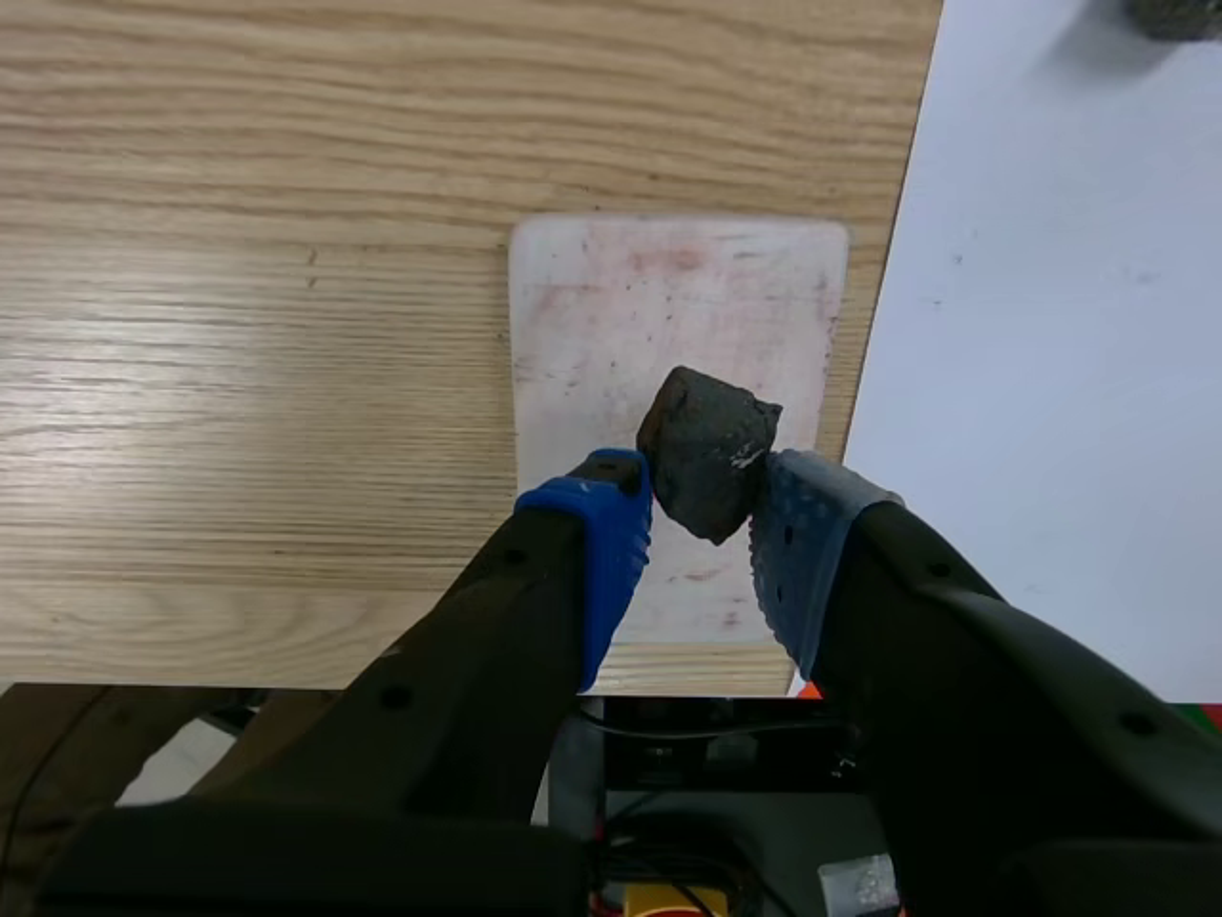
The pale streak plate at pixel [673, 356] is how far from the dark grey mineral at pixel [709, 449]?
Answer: 0.8 inches
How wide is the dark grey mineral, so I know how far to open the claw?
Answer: 1.0 inches
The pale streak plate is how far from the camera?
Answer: 5.6 inches
